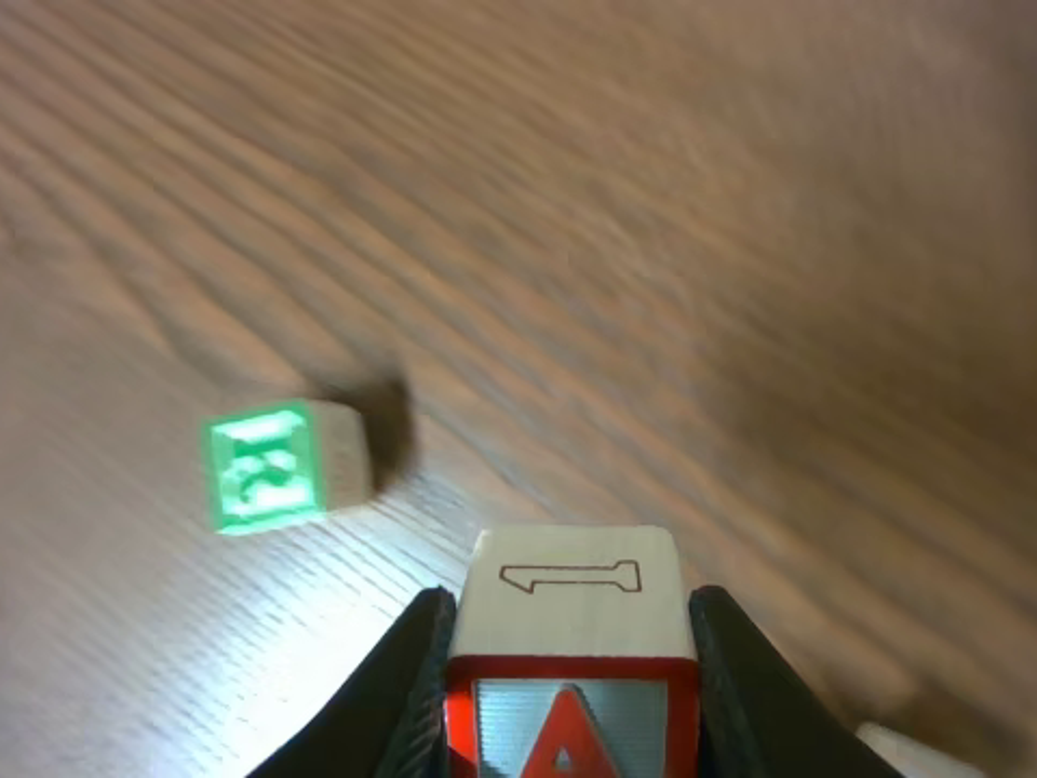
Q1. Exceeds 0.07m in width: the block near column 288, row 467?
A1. No

